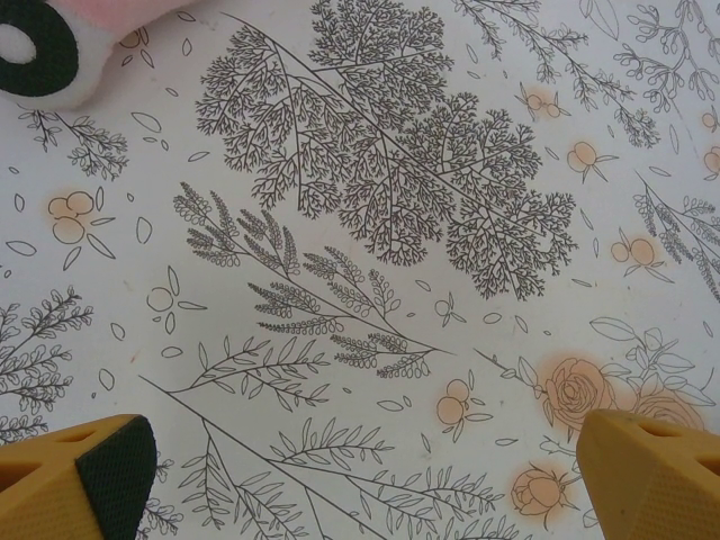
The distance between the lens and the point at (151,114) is 15.4 cm.
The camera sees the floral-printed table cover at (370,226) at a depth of 16.4 cm.
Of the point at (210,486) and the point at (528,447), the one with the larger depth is the point at (528,447).
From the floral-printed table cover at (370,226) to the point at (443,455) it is 8.6 cm.
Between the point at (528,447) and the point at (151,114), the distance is 18.2 cm.
